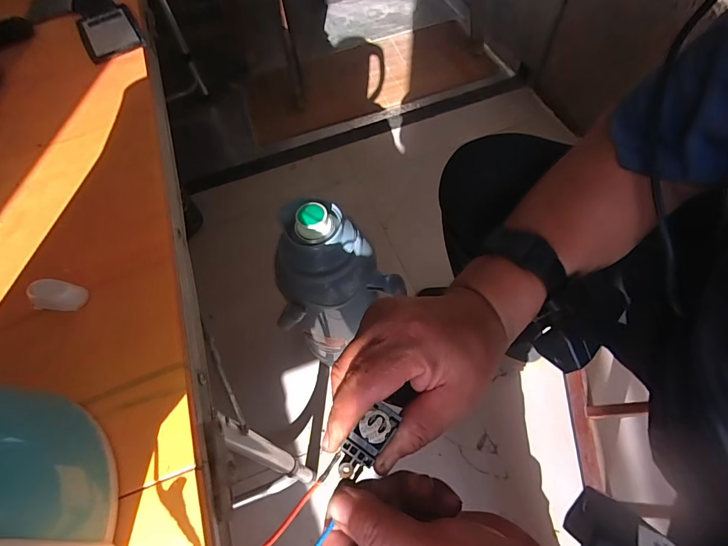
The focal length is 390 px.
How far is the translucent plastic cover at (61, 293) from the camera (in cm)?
27.5
